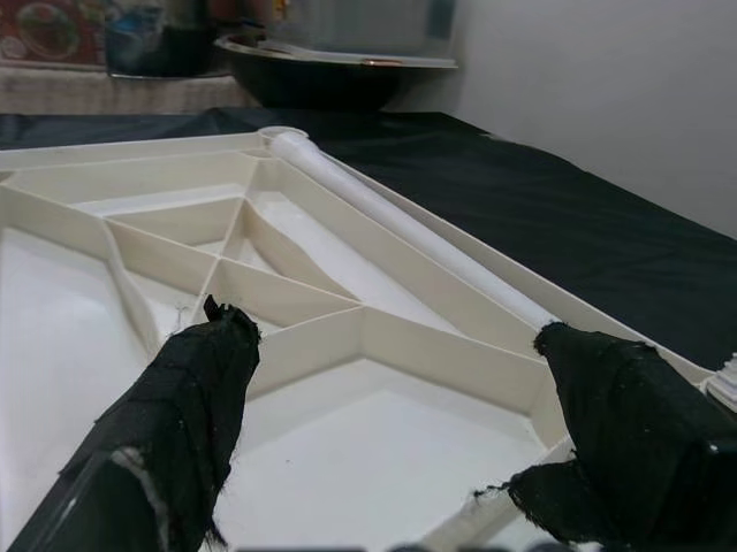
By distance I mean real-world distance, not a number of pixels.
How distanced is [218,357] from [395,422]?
15.1cm

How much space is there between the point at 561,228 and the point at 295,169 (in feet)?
0.884

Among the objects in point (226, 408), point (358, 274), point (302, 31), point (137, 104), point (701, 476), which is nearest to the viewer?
point (701, 476)

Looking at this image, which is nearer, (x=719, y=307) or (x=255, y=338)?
(x=255, y=338)

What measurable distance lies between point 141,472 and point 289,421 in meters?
0.159

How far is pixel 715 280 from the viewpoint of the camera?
1.359 ft

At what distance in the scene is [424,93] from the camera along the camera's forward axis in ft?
3.046

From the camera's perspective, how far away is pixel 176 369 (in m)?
0.073

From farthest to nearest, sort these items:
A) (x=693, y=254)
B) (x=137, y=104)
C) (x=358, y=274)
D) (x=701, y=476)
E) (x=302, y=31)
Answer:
1. (x=137, y=104)
2. (x=302, y=31)
3. (x=693, y=254)
4. (x=358, y=274)
5. (x=701, y=476)

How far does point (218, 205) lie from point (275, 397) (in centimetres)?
17.8

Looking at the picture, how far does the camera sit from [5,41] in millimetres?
828

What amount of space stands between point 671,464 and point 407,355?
0.181 m

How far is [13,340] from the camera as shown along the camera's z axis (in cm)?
23.1

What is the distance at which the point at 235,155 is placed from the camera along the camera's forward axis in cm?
44.9

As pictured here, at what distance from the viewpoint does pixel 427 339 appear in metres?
0.237

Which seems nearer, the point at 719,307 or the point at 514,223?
the point at 719,307

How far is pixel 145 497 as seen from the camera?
0.060 m

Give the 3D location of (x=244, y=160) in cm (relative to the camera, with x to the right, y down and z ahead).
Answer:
(-12.6, -11.4, 45.2)

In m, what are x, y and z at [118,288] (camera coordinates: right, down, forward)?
(-0.152, 0.006, 0.276)

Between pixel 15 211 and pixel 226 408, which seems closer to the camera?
pixel 226 408

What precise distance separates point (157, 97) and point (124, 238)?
75.8cm

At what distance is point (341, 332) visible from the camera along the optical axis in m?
0.240

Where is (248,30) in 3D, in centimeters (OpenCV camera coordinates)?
(-26.4, -51.8, 97.0)
